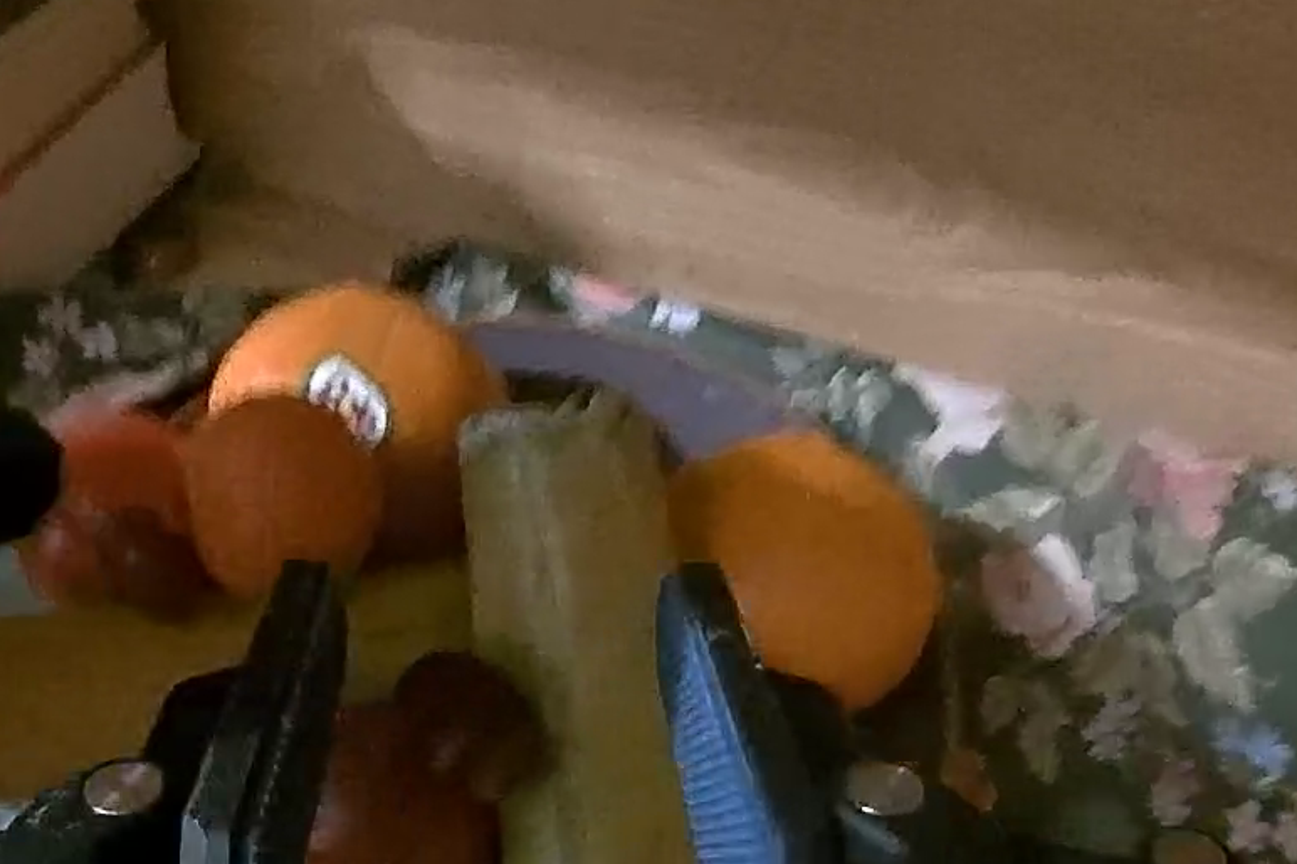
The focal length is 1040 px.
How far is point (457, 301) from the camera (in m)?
0.306
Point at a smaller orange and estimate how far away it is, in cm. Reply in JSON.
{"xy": [284, 484], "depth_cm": 16.5}
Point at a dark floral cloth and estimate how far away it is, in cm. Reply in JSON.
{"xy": [1292, 666], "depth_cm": 20.8}
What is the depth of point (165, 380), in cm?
28.0
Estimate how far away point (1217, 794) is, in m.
0.186
